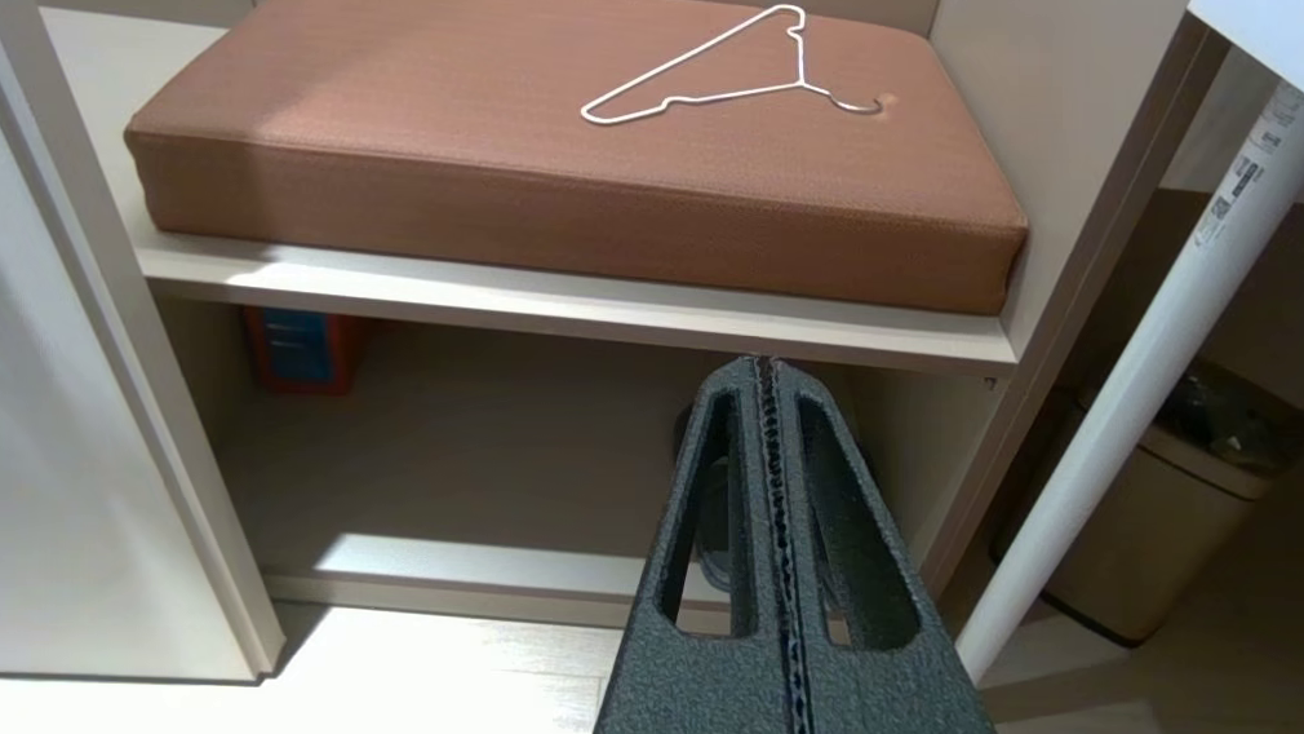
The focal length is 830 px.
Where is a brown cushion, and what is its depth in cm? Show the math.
Location: (369, 127)
Opposite edges: (166, 85), (999, 170)
Apparent size = √((999 − 166)² + (170 − 85)²) = 837 px
Physical size ≈ 65.8 cm
Distance = focal length × physical size / apparent size = 830 × 65.8 / 837 = 65.2 cm
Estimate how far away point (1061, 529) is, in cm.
63.6
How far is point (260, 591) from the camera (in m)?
0.780
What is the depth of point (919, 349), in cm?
64.2
